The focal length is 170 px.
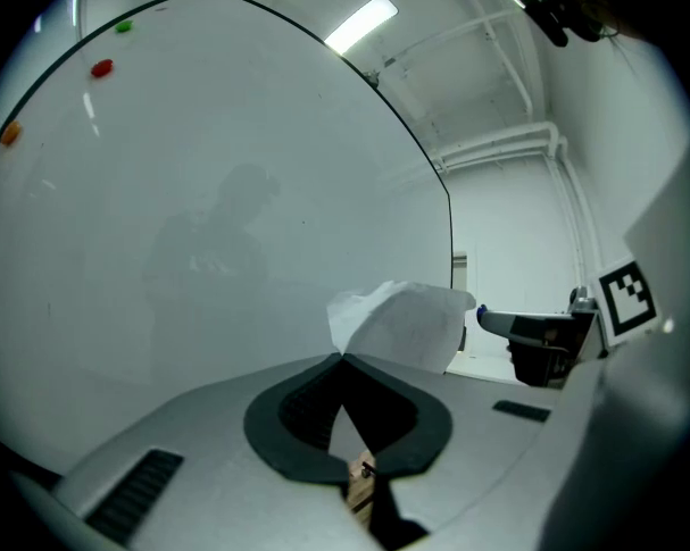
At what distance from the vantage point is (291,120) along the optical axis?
0.18 m

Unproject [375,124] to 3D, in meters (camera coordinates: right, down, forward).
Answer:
(0.076, -0.362, 0.327)

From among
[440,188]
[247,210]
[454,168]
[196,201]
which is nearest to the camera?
[196,201]

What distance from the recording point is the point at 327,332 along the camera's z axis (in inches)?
8.87

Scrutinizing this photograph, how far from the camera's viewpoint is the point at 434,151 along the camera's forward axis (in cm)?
153.8

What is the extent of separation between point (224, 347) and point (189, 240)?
105 millimetres

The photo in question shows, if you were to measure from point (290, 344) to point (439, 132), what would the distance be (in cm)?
294.7

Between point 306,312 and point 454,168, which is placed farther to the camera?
point 454,168

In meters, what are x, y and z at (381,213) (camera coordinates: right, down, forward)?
(0.071, -0.120, 0.315)

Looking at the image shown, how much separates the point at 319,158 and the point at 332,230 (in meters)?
0.11

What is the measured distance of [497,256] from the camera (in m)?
1.38

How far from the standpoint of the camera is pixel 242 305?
153 millimetres

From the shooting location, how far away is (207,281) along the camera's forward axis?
0.13 metres

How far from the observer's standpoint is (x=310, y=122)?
0.667ft

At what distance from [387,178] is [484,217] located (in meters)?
1.87

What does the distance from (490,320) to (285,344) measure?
23.7 cm

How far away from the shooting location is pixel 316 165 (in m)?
0.21

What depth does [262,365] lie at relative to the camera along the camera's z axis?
6.41 inches

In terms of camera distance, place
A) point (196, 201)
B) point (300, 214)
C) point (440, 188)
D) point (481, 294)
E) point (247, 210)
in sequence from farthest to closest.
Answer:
point (481, 294) > point (440, 188) > point (300, 214) > point (247, 210) > point (196, 201)

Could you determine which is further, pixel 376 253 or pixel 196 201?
pixel 376 253

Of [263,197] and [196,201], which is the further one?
[263,197]

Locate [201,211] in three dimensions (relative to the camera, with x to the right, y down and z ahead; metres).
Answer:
(-0.132, -0.058, 0.124)

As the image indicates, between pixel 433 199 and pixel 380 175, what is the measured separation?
364mm
